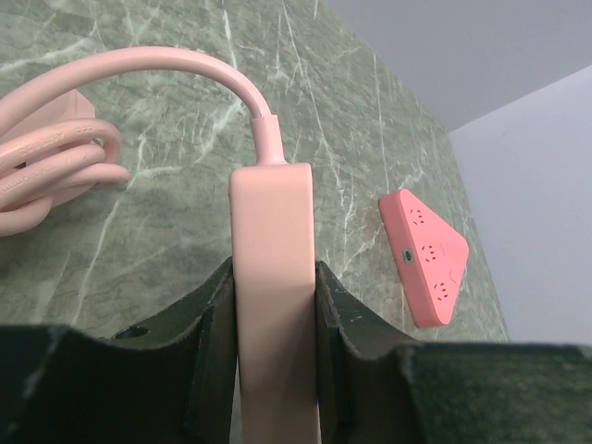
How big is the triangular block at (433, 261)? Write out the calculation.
Physical span ≈ 14.1 cm
Edges: (413, 193), (451, 318)
Span in the image = √((451 - 413)² + (318 - 193)²) = 131 px
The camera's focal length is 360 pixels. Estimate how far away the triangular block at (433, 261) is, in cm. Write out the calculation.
Depth = focal length · physical span / span in the image = 360 · 14.1 / 131 = 38.7 cm
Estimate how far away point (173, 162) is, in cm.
21.6
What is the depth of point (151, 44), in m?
0.235
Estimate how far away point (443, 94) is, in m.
0.723
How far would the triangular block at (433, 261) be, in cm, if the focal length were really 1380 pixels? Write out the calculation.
Depth = focal length · physical span / span in the image = 1380 · 14.1 / 131 = 148.5 cm
